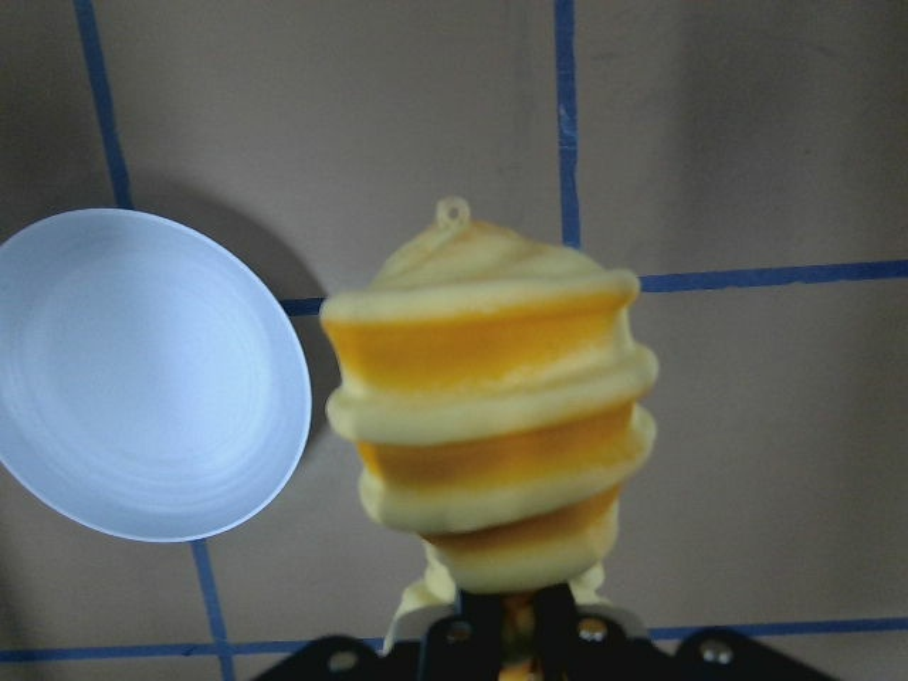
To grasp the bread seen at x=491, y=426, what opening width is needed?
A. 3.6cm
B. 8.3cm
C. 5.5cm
C.

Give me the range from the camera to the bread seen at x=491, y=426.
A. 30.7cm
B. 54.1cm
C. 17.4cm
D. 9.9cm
D.

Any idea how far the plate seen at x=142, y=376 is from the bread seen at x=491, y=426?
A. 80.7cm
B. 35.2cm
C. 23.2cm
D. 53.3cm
B.

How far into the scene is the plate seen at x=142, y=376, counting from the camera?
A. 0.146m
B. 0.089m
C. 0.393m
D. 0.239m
C.

